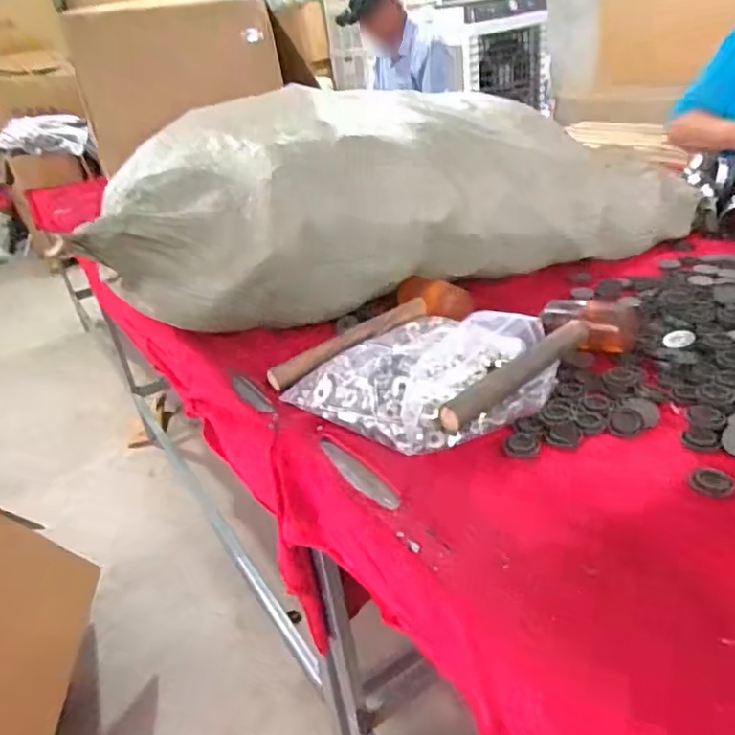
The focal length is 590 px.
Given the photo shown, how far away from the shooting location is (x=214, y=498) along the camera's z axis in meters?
1.832

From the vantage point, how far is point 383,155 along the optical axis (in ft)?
2.684

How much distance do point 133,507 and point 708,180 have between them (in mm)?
1717

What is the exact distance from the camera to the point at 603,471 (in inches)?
21.11

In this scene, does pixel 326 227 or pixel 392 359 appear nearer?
pixel 392 359

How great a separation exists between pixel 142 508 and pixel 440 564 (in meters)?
1.575

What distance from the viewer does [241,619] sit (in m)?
1.396

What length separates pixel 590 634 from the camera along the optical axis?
419 millimetres

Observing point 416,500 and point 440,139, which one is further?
point 440,139

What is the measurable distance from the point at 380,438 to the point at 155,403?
1.649 m

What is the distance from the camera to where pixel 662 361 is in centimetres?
66.1

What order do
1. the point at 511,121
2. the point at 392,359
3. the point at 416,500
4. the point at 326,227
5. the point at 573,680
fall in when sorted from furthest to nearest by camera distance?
the point at 511,121 → the point at 326,227 → the point at 392,359 → the point at 416,500 → the point at 573,680

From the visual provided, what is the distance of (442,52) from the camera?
2476 millimetres

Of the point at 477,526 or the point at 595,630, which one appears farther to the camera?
the point at 477,526

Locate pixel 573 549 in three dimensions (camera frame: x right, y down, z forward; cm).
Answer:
(16.2, 14.3, 46.7)

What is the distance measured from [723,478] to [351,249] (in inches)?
20.34

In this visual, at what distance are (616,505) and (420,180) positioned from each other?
0.514m

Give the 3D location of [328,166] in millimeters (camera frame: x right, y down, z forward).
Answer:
(-52, -271, 801)

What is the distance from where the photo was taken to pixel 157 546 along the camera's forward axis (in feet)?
5.642

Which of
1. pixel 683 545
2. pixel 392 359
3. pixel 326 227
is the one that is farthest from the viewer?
pixel 326 227

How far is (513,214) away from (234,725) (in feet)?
3.416

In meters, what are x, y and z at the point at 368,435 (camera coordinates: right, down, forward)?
(0.001, 0.070, 0.613)

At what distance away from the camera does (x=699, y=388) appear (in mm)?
604
